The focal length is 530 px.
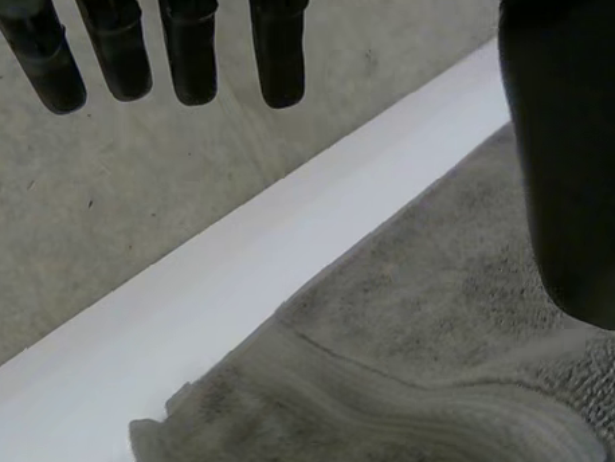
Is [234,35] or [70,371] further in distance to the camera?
[234,35]

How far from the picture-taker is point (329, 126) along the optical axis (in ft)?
2.389

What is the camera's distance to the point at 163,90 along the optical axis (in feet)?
2.040

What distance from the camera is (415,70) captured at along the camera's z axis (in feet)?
2.566

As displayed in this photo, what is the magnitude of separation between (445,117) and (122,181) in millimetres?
380

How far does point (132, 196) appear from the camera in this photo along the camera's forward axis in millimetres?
619

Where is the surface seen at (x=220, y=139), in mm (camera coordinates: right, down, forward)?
(-109, -115, 661)

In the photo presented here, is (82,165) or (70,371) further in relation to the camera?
(82,165)

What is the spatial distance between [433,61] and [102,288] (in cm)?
56.4

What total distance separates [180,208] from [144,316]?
0.184 metres

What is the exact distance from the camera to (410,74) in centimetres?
77.9

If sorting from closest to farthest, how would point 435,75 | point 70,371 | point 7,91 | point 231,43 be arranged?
point 70,371, point 7,91, point 231,43, point 435,75

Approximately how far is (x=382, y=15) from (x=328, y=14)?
0.282 ft

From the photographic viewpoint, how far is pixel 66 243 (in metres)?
0.591

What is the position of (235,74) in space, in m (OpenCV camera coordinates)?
(-0.090, -0.195, 0.661)

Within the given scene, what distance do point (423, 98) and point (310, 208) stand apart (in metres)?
0.283

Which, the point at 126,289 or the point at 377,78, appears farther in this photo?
the point at 377,78

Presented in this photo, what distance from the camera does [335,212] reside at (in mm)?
507

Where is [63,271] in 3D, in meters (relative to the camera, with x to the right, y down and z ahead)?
(-0.281, 0.047, 0.593)

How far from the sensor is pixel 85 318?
1.875ft

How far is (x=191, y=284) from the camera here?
1.688ft

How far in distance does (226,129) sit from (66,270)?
0.839ft

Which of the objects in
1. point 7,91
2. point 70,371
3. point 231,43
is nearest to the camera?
point 70,371
